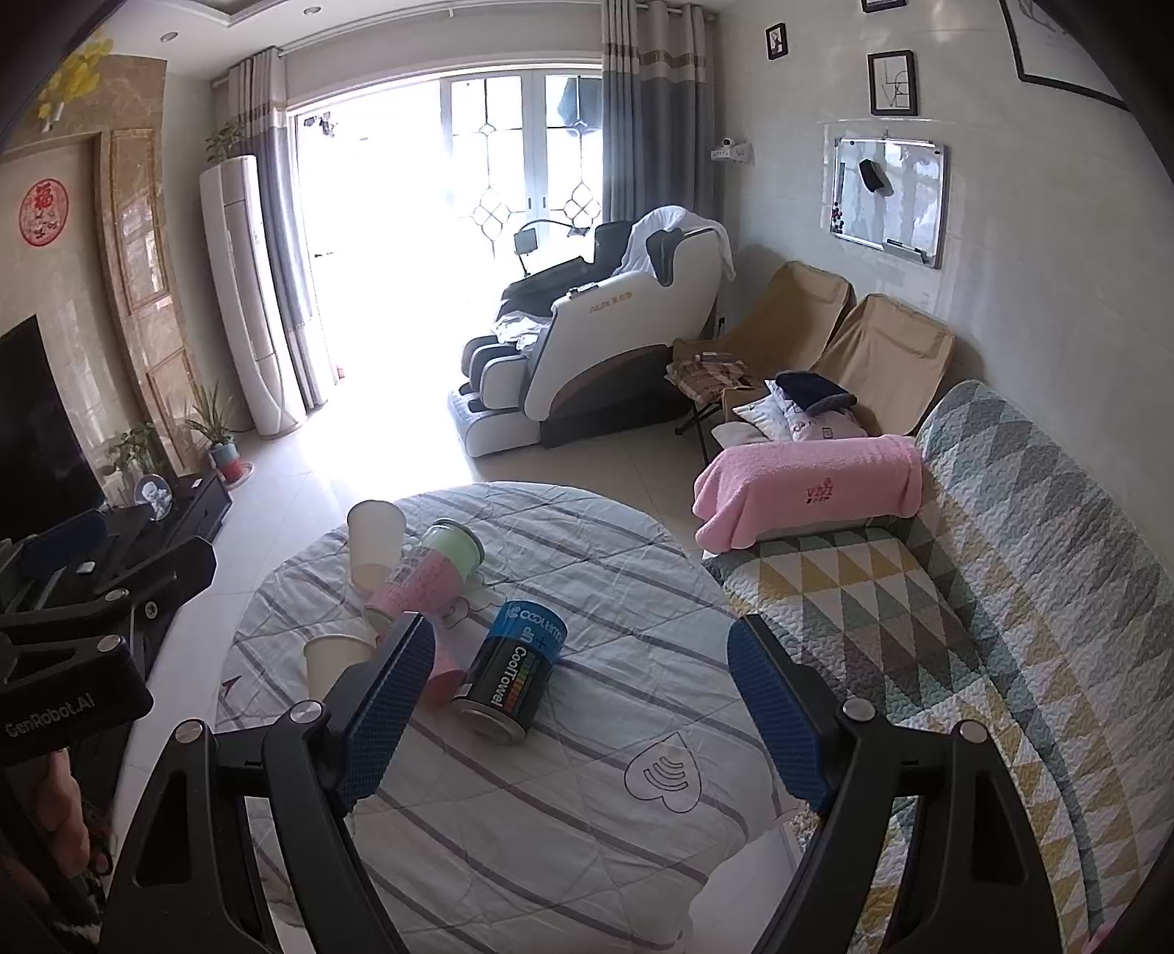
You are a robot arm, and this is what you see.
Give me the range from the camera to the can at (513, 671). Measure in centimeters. The camera is 32.5 cm from the can at (513, 671).
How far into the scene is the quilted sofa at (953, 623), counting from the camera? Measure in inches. Roughly 29.6 in from the viewpoint.
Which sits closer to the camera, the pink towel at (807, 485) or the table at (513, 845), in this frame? Pretty sure it's the table.
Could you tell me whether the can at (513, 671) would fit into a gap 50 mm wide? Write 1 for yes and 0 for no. 0
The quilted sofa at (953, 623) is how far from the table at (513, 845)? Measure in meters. 1.040 m or so.
